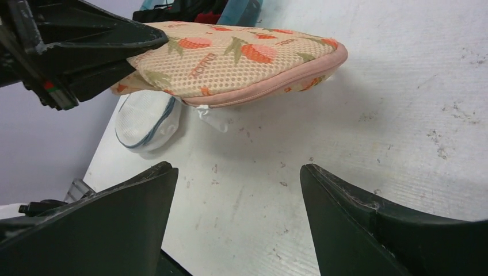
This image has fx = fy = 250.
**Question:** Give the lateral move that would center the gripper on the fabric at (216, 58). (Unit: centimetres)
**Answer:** 1.3 to the left

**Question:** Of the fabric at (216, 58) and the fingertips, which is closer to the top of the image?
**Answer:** the fabric at (216, 58)

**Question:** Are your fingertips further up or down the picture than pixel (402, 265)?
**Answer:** up

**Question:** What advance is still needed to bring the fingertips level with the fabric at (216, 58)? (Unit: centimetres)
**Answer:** 5.5

